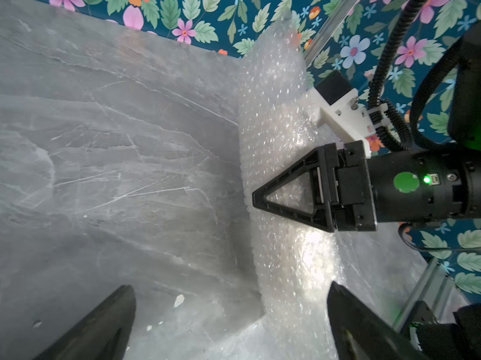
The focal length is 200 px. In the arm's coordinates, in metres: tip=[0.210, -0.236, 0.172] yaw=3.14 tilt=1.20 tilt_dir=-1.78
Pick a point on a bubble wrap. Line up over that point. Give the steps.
Bubble wrap: at (298, 264)
Where the gripper would land: (163, 328)
Offset right in the image ~ 0.078 m
Offset up in the image ~ 0.035 m
Image right, in the arm's axes = (cos(yaw), sin(yaw)) = (cos(3.14), sin(3.14)) = (-1.000, 0.002)
Image up, in the arm's axes = (-sin(yaw), cos(yaw)) = (-0.002, -1.000)
Move = offset right * image right + offset up * image up = 0.078 * (-1.000, 0.002) + 0.035 * (-0.002, -1.000) = (-0.078, -0.035) m
New position = tip + move = (0.210, -0.236) + (-0.078, -0.035) = (0.132, -0.271) m
Length of the move = sqrt((-0.078)**2 + (-0.035)**2) = 0.085 m
Already lined up (within 0.02 m)? 0.085 >= 0.02, so no
